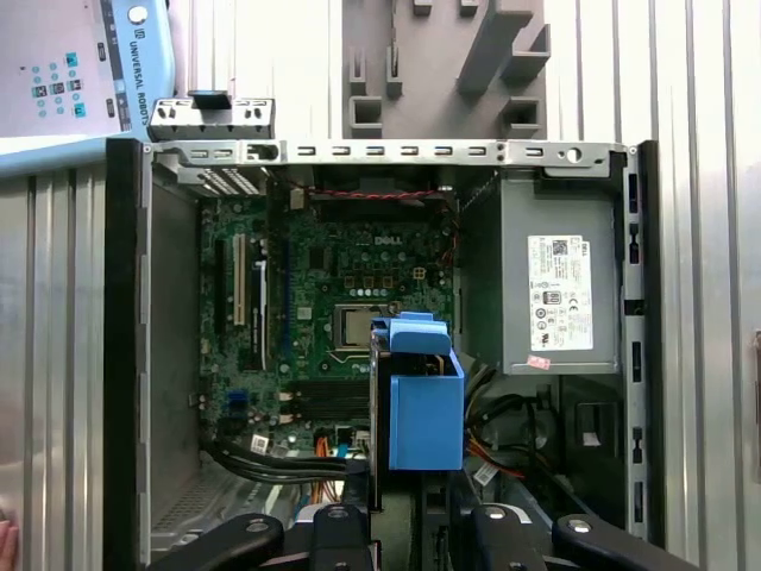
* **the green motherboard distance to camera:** 45 cm
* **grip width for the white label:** 4 cm
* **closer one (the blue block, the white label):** The blue block
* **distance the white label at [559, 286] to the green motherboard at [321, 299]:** 22 cm
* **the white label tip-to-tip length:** 8 cm
